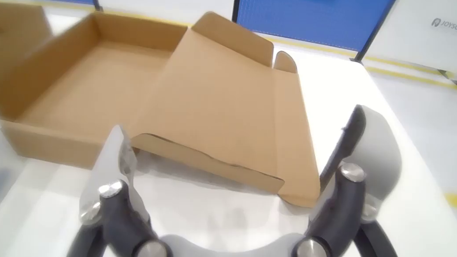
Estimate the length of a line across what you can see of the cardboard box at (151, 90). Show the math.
True size: about 48.6 cm
Endpoints: (15, 67), (306, 117)
Size in pixels = sqrt((306 - 15)^2 + (117 - 67)^2) = 295 px
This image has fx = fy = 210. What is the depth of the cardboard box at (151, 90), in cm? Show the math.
Depth = focal length * true size / size in pixels = 210 * 48.6 / 295 = 34.6 cm
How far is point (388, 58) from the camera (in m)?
2.51
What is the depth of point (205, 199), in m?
0.27
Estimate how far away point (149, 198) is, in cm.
26.2
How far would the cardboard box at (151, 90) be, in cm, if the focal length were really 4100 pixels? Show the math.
Depth = focal length * true size / size in pixels = 4100 * 48.6 / 295 = 675.5 cm
